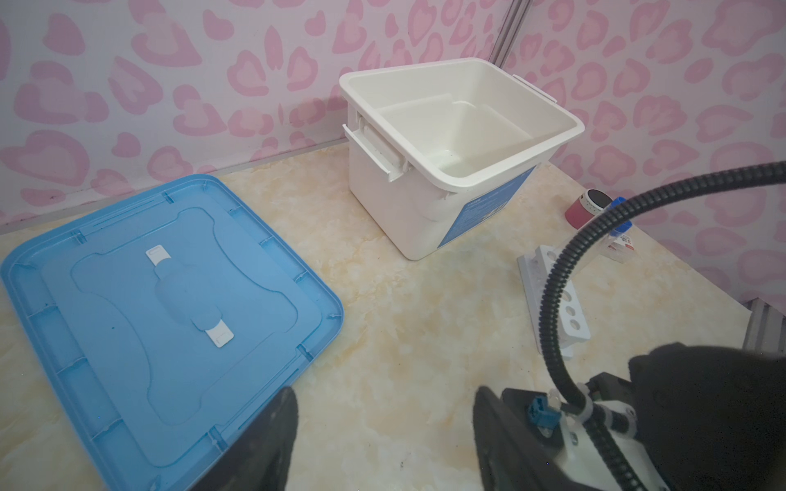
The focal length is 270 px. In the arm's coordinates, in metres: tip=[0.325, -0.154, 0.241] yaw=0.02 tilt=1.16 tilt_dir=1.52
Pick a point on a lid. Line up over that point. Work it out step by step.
Lid: pixel (170, 297)
Where the gripper would land: (337, 459)
Gap right in the picture ~ -0.211 m
Gap up in the picture ~ 0.144 m
Picture right, in the arm's axes = (cos(yaw), sin(yaw)) = (cos(0.02), sin(0.02)) = (1.000, 0.020)
Picture up, in the arm's axes = (-sin(yaw), cos(yaw)) = (-0.020, 1.000)
Move = gap right * picture right + gap up * picture up = -0.211 * (1.000, 0.020) + 0.144 * (-0.020, 1.000) = (-0.214, 0.140) m
Target = tip + move = (0.325, -0.154) + (-0.214, 0.140) = (0.111, -0.014) m
Distance to move = sqrt((-0.214)**2 + 0.140**2) = 0.256 m
Lined up to begin with (within 0.02 m)? 0.256 >= 0.02, so no
